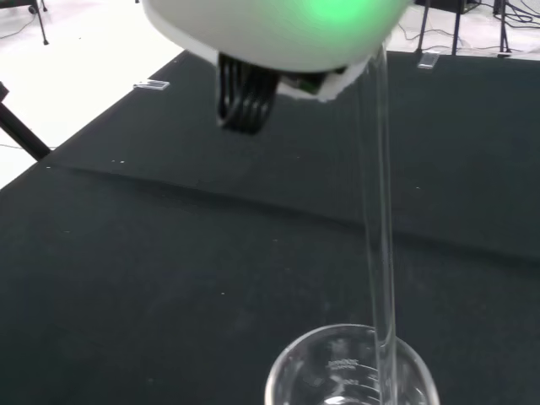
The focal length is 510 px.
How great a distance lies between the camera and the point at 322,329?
23.1 cm

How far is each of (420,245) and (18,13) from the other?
12.175 ft

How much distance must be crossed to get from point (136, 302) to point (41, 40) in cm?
303.5

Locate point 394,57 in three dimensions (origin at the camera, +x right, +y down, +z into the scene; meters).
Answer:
(0.154, -0.184, 0.654)

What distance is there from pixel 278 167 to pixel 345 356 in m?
0.281

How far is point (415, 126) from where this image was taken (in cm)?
52.8

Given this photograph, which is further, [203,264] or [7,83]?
[7,83]

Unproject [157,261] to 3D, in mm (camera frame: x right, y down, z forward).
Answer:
(-93, 48, 418)

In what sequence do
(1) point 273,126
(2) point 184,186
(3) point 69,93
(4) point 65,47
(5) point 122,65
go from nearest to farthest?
(2) point 184,186, (1) point 273,126, (3) point 69,93, (5) point 122,65, (4) point 65,47

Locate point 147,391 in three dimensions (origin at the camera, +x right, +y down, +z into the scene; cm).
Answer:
(-7.9, 11.9, 32.8)

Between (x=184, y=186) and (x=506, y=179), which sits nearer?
(x=506, y=179)

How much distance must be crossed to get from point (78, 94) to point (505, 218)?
7.572 feet

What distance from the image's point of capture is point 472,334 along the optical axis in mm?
333

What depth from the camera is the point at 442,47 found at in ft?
7.720

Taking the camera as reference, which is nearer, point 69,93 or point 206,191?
point 206,191

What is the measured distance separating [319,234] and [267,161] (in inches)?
4.73

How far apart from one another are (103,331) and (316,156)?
0.255 meters

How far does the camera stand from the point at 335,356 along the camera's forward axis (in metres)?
0.241

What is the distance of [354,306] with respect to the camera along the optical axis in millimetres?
360

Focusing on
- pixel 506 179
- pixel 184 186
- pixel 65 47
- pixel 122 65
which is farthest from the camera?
pixel 65 47

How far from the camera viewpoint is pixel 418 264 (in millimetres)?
383

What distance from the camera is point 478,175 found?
0.455m

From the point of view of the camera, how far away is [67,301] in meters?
0.395
